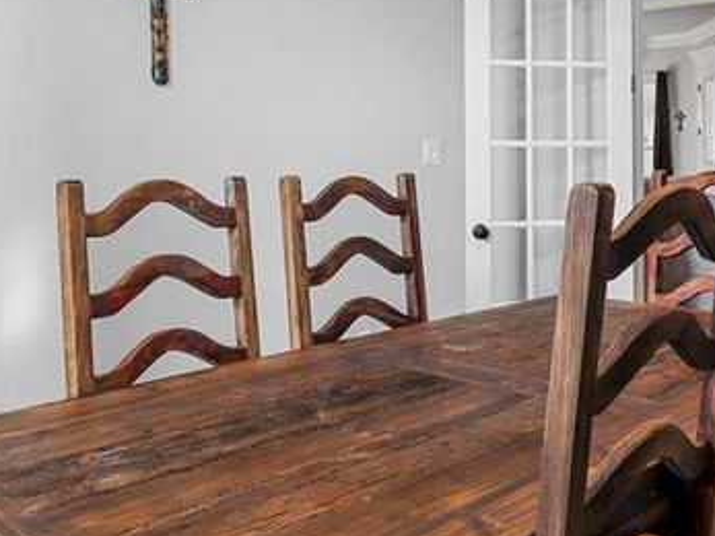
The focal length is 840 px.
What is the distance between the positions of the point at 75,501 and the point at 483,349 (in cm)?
88

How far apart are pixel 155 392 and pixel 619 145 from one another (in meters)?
2.35

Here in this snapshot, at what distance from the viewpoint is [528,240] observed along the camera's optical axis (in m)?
3.49

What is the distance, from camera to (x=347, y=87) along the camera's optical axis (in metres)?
3.39

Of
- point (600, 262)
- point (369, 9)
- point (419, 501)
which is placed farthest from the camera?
point (369, 9)

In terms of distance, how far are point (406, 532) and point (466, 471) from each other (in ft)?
0.61

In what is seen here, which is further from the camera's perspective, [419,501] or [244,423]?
[244,423]

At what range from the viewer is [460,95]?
12.4ft

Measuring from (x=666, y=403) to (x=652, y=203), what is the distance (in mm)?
627

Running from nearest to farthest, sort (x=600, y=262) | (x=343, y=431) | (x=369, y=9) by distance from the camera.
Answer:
1. (x=600, y=262)
2. (x=343, y=431)
3. (x=369, y=9)

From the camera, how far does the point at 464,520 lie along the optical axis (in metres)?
0.96

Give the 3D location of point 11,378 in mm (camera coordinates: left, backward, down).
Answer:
(943, -2702, 286)

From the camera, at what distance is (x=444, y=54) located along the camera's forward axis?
3696mm

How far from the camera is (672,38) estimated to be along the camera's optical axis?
29.2ft

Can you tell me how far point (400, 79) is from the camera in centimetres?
356

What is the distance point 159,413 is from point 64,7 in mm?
1694

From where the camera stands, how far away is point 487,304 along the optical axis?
348 centimetres

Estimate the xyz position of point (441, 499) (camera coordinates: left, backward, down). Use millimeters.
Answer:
(-106, -1022, 262)

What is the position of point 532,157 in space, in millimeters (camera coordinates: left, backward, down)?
(-747, -3473, -466)

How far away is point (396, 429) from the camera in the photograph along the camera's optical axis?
1.29 meters

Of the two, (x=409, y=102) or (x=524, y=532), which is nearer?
(x=524, y=532)

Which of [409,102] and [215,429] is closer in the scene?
[215,429]

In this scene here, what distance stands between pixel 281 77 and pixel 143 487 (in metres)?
2.27
